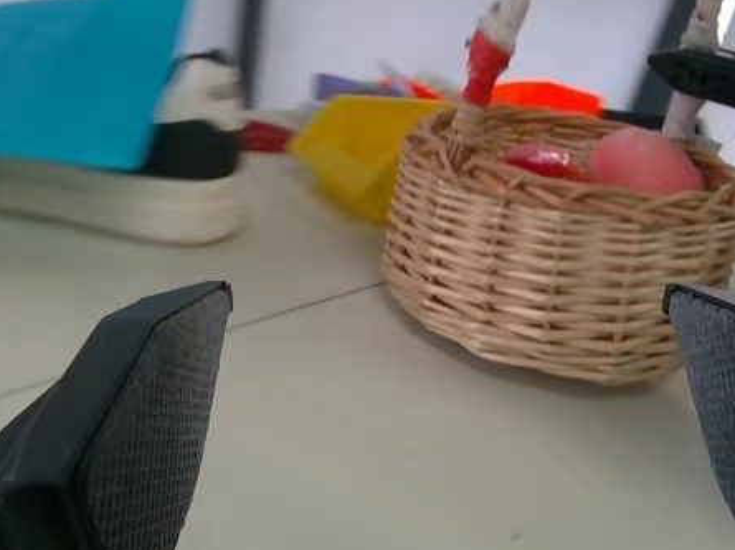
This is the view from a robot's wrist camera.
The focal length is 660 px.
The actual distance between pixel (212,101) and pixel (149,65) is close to 4.2 centimetres.
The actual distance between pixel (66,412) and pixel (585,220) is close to 25.6 centimetres.
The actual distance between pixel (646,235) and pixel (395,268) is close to 13.2 centimetres.
